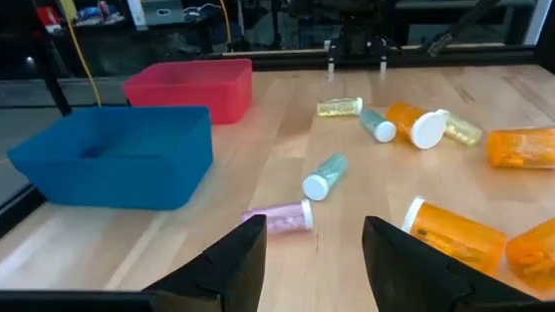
**Question:** Which way should the camera pan to push the blue bin at (99,170) further from the centre of the view, left or right?
A) left B) right
**Answer:** B

**Question:** If only the left half of the picture were blacked out, would the blue bin at (99,170) be mostly blacked out too?
A) yes B) no
**Answer:** A

